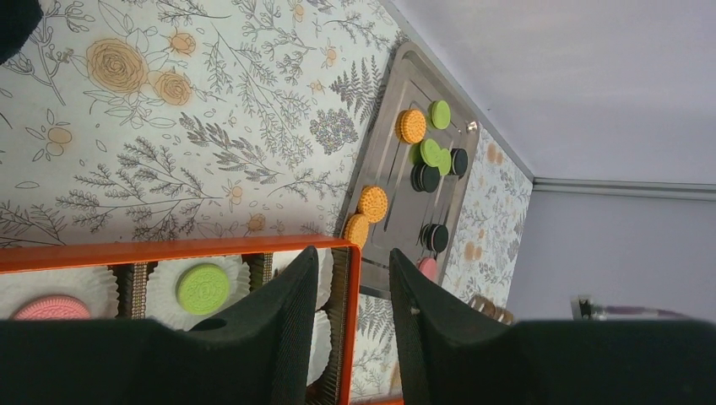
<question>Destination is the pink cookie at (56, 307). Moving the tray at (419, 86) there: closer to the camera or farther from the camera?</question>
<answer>closer</answer>
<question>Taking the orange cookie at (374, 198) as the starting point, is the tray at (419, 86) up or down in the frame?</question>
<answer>up</answer>
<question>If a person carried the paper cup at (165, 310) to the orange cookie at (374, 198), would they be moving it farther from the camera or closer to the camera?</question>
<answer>farther</answer>
